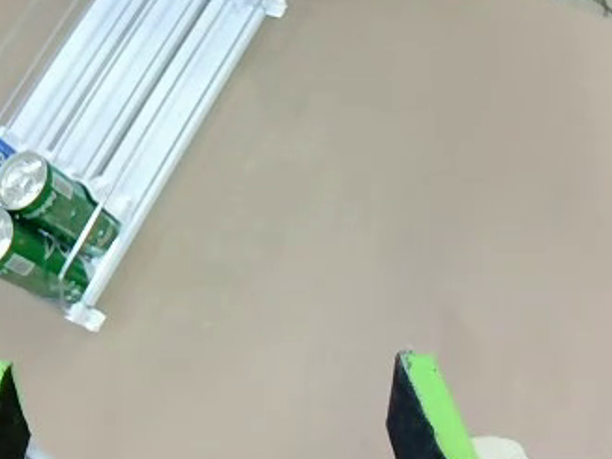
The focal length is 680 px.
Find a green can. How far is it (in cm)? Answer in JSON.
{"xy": [2, 248], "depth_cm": 51.2}
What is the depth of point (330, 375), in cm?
52.8
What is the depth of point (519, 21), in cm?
59.9
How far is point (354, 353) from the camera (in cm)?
52.9
